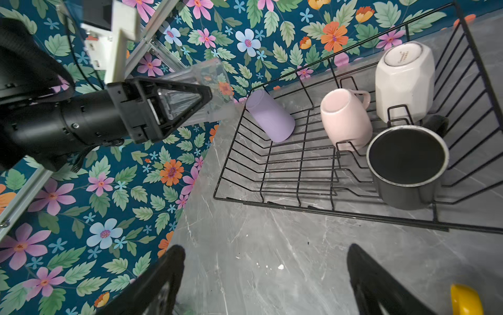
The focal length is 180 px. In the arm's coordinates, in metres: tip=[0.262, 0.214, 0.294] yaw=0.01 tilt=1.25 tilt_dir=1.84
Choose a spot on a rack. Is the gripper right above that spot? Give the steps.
Rack: pixel (297, 174)
Spot straight below the gripper: (375, 286)
Offset right in the image ~ -0.093 m
Offset up in the image ~ 0.222 m
Image right, in the arm's axes = (cos(yaw), sin(yaw)) = (cos(0.01), sin(0.01)) = (1.000, 0.010)
Image up, in the arm's axes = (-sin(yaw), cos(yaw)) = (-0.010, 1.000)
Move = offset right * image right + offset up * image up = -0.093 * (1.000, 0.010) + 0.222 * (-0.010, 1.000) = (-0.095, 0.221) m
Goal = tip + move = (0.262, 0.214) + (-0.095, 0.221) = (0.167, 0.435) m
Distance to move = sqrt((-0.095)**2 + 0.221**2) = 0.241 m
Lined up (within 0.02 m)? 0.241 >= 0.02, so no
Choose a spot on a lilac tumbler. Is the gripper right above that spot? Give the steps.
Lilac tumbler: pixel (276, 122)
Spot straight below the gripper: (375, 286)
Offset right in the image ~ -0.090 m
Offset up in the image ~ 0.323 m
Image right, in the arm's axes = (cos(yaw), sin(yaw)) = (cos(0.01), sin(0.01)) = (1.000, 0.010)
Image up, in the arm's axes = (-sin(yaw), cos(yaw)) = (-0.010, 1.000)
Move = offset right * image right + offset up * image up = -0.090 * (1.000, 0.010) + 0.323 * (-0.010, 1.000) = (-0.093, 0.322) m
Goal = tip + move = (0.262, 0.214) + (-0.093, 0.322) = (0.169, 0.536) m
Distance to move = sqrt((-0.093)**2 + 0.322**2) = 0.335 m
Lined up (within 0.02 m)? 0.335 >= 0.02, so no
